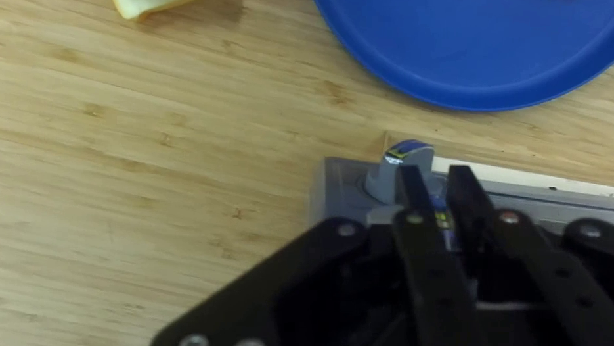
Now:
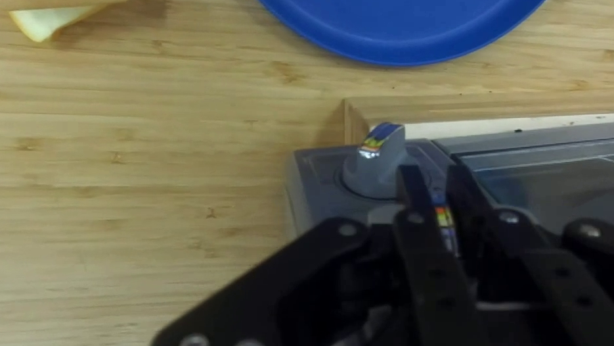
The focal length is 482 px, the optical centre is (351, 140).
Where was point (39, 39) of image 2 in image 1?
[128, 16]
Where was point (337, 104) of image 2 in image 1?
[378, 135]
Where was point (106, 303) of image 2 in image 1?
[120, 278]
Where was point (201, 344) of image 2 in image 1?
on the gripper
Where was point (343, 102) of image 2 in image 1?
[385, 133]
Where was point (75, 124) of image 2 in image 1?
[138, 101]
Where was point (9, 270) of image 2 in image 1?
[45, 223]
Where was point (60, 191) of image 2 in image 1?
[108, 159]
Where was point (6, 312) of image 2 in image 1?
[30, 263]
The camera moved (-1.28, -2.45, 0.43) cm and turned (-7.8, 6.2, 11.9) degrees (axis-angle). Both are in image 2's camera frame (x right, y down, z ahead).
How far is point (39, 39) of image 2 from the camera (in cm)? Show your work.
Same point in image 1: (128, 16)
Lens distortion: small
Without the rotation = (128, 16) rotated by (7.8, -6.2, -11.9) degrees = (20, -6)
Parallax in y = -6 - 39 = -45 px
Pixels from centre = -6 - 140 = -146 px
Depth = (focal length * move down - pixels from centre * move ahead) / parallax = (482 * (-2.45) - (-146) * 0.43) / (-45) = (-1180.9 - (-62.78)) / (-45) = -1118.12 / (-45) = 24.8 cm
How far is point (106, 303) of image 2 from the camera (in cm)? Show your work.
Same point in image 1: (120, 278)
Lens distortion: small
Without the rotation = (120, 278) rotated by (7.8, -6.2, -11.9) degrees = (91, 266)
Parallax in y = 266 - 303 = -37 px
Pixels from centre = 266 - 140 = 126 px
Depth = (focal length * move down - pixels from centre * move ahead) / parallax = (482 * (-2.45) - 126 * 0.43) / (-37) = (-1180.9 - 54.18) / (-37) = -1235.08 / (-37) = 33.4 cm
